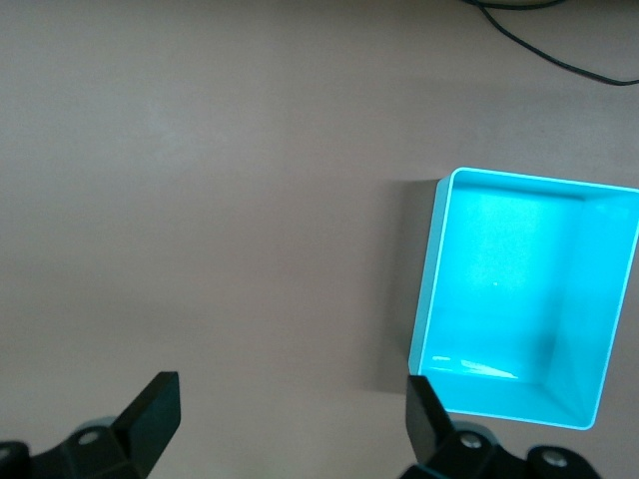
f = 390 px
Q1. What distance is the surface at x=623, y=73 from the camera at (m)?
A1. Approx. 0.547 meters.

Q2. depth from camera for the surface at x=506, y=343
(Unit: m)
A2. Approx. 0.606 meters.

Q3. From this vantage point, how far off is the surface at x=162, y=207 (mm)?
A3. Approx. 598 millimeters.

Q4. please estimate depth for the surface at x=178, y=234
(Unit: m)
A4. Approx. 0.603 meters.

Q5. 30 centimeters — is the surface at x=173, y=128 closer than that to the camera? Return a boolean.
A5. False

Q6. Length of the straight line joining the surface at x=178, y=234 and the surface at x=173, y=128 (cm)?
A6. Approx. 16.1 centimeters.

